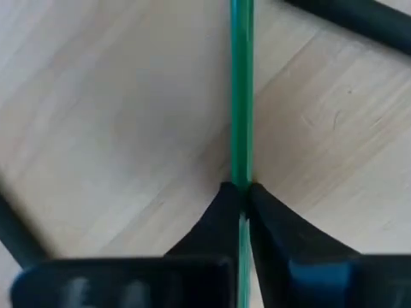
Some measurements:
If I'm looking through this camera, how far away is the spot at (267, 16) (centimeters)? 8.0 centimeters.
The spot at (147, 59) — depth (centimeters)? Depth: 8.8 centimeters.
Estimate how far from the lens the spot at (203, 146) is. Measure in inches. It's roughly 3.7 inches from the lens.
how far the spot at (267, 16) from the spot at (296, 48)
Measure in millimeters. My estimate is 13 millimeters.
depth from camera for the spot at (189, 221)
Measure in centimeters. The camera is 10.4 centimeters from the spot at (189, 221).
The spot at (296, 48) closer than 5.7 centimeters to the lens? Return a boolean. false
